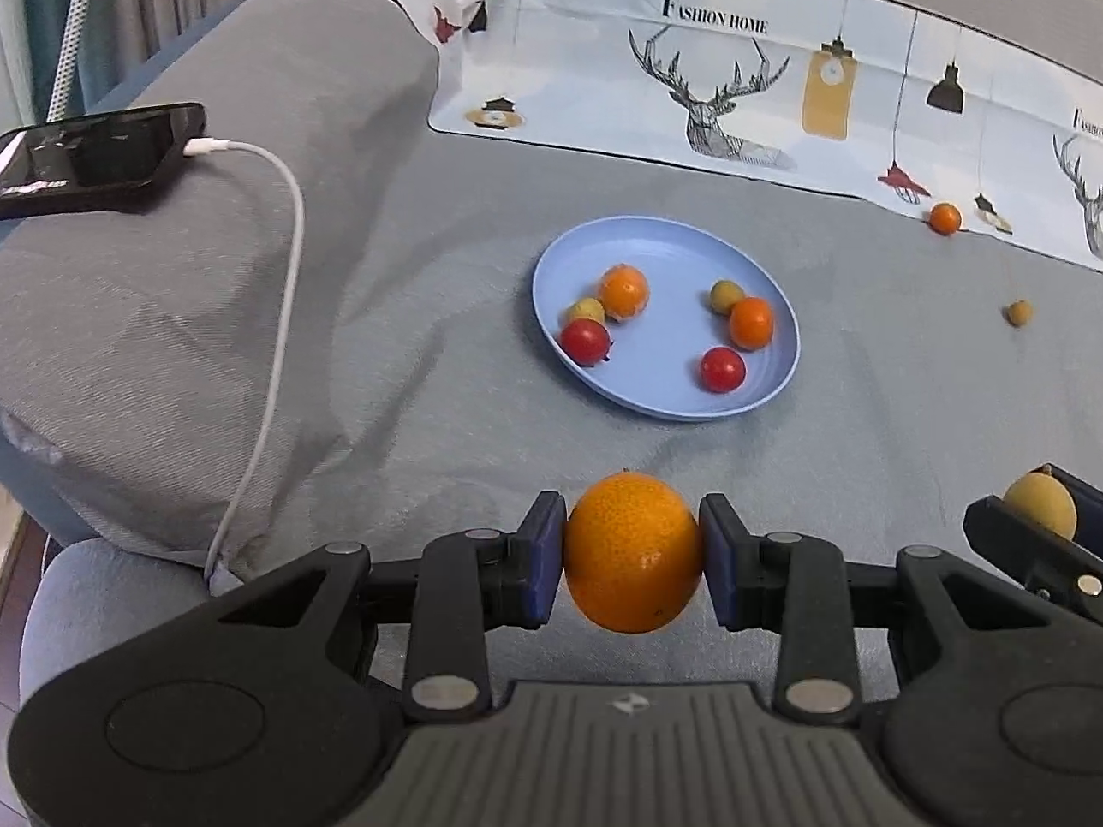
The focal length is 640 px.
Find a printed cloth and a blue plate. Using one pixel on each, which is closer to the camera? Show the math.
Printed cloth: pixel (741, 74), depth: about 70.0 cm
Blue plate: pixel (646, 245), depth: about 51.1 cm
Compare the depths: 51.1 < 70.0
Answer: blue plate
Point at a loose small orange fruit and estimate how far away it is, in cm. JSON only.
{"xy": [944, 217], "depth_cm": 64.4}
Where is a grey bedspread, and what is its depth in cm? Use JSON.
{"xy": [869, 382], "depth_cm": 47.4}
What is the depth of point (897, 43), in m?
0.677
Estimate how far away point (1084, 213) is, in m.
0.760
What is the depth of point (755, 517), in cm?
37.4
